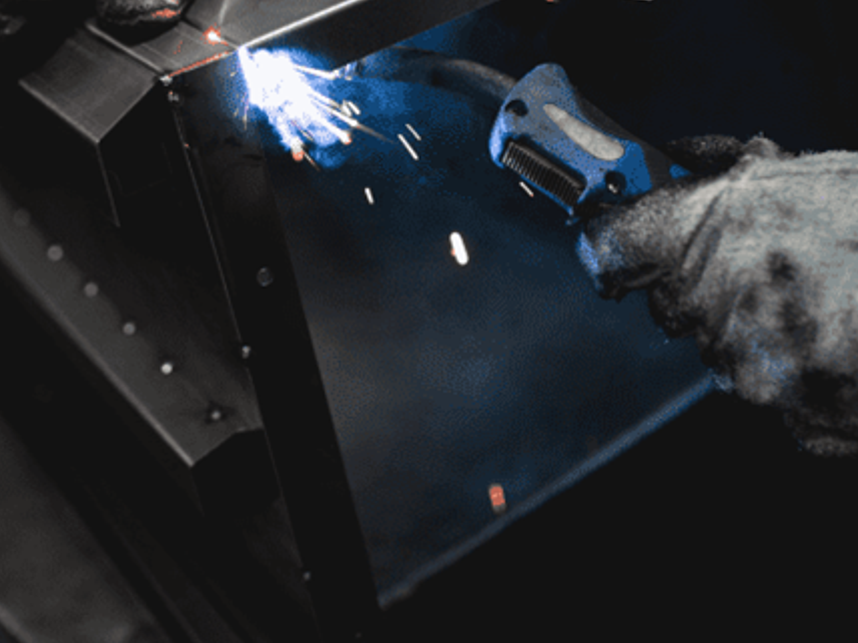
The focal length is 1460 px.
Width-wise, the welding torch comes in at 52 mm.
